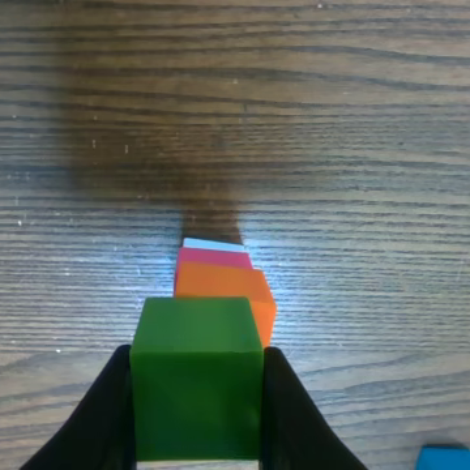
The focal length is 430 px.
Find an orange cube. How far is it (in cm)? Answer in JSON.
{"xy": [204, 280], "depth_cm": 13.2}
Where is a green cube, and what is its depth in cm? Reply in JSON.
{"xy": [199, 350], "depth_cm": 8.5}
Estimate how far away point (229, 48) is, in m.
0.16
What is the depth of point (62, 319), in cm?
19.9
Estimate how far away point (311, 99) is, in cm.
16.4
